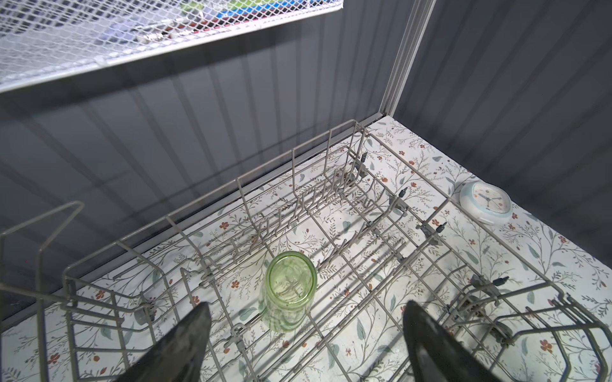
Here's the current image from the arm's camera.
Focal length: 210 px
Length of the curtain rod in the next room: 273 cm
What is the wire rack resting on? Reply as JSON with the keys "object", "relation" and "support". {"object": "wire rack", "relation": "on", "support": "floral-patterned surface"}
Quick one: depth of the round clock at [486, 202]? about 499 mm
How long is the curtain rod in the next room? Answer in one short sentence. The curtain rod in the next room is 273 cm long.
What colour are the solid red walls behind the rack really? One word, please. Grey
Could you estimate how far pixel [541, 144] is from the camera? about 480 mm
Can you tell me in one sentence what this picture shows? A green glass stands in a metal dish rack on a floral-patterned surface, with dark panelled walls behind it and a white mesh shelf or basket at the top left.
